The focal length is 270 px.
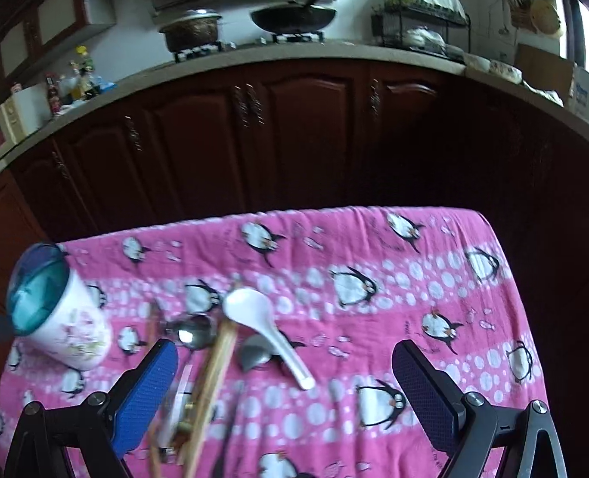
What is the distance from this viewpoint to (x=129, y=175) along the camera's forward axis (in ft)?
2.851

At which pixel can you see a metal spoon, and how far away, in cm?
[192,332], 27.5 cm

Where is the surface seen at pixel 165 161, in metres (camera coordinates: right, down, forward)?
(-0.466, -0.297, 0.864)

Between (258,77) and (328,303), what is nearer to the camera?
(328,303)

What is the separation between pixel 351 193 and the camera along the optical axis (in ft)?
3.406

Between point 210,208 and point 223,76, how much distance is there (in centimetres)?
52.5

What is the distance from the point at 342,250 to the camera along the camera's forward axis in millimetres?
328

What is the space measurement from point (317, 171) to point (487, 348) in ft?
2.752

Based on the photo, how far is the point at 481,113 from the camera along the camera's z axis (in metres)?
0.678

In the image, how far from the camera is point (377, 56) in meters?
0.676

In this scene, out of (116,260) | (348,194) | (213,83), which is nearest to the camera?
(116,260)

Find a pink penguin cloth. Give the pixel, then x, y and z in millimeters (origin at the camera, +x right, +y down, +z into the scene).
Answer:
[429,307], at (163, 78, 283)

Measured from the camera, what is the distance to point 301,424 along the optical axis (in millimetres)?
202

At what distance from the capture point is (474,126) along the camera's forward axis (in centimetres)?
73.6

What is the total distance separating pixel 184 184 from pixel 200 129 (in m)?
0.231

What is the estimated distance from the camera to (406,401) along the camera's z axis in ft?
0.675

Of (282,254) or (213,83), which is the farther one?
(213,83)

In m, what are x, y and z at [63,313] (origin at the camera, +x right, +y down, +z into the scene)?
(-0.243, 0.070, 0.192)

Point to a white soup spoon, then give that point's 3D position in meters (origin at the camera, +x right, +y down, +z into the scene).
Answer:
(265, 329), at (-0.031, 0.097, 0.274)

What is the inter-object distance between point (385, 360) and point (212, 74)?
86.0 centimetres
